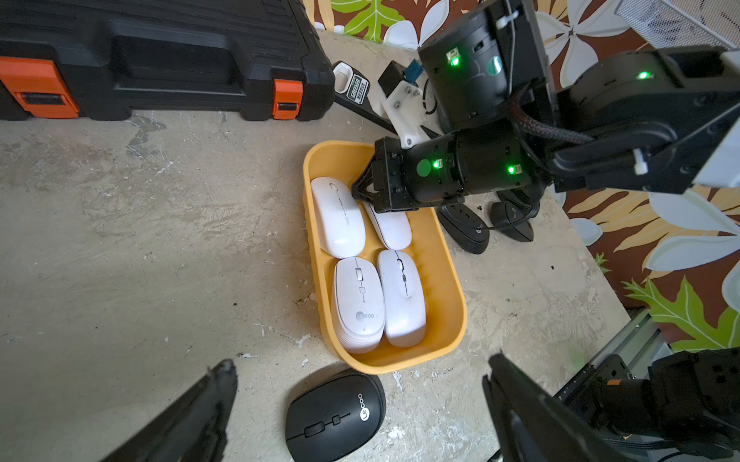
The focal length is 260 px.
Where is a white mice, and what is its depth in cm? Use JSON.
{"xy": [340, 222], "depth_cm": 30.8}
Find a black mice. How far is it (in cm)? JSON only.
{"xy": [337, 414], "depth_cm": 23.0}
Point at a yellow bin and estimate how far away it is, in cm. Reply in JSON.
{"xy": [337, 159], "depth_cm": 33.8}
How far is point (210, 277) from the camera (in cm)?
26.1
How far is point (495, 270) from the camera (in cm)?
43.1
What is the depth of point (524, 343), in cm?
38.9
